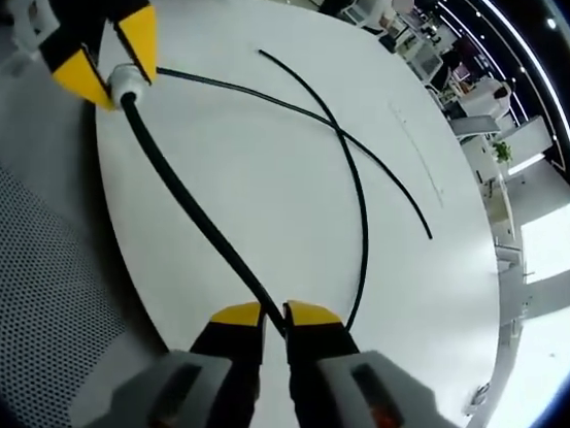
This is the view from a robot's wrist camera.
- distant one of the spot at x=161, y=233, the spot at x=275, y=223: the spot at x=275, y=223
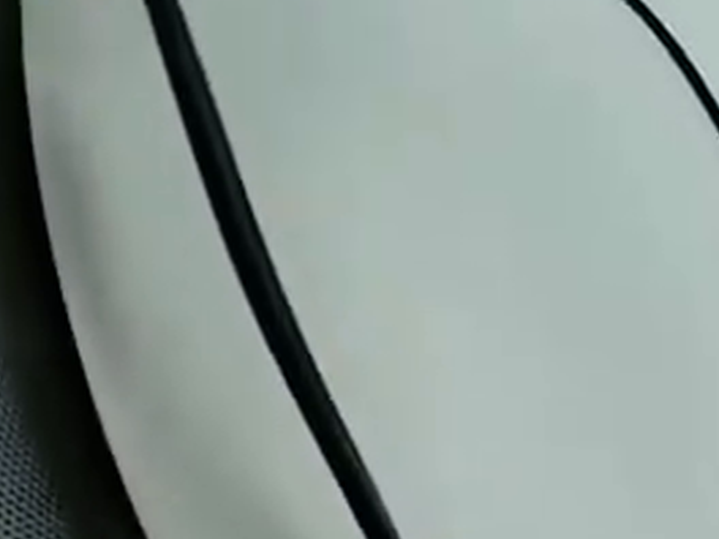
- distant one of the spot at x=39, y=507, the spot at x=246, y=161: the spot at x=246, y=161
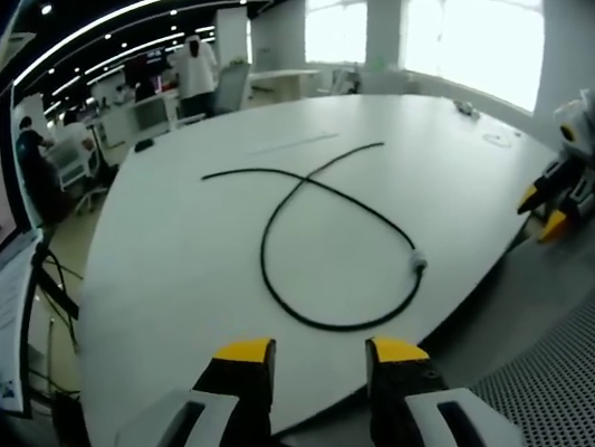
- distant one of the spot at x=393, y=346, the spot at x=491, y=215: the spot at x=491, y=215
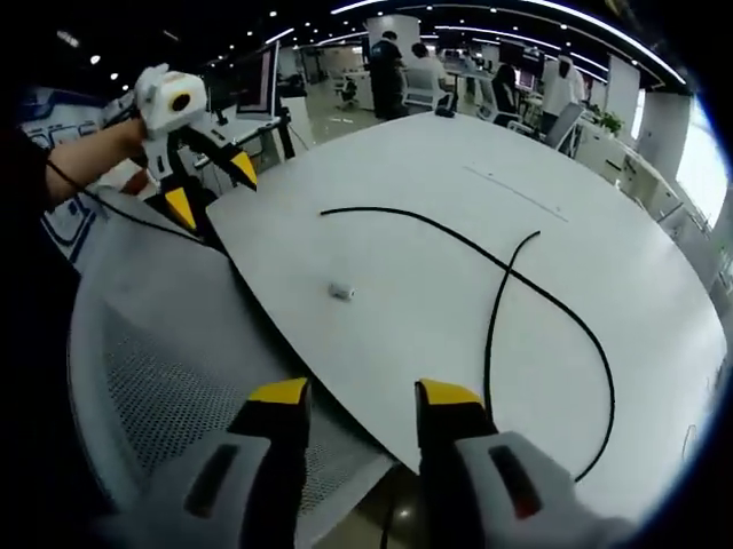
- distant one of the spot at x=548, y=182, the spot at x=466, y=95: the spot at x=466, y=95
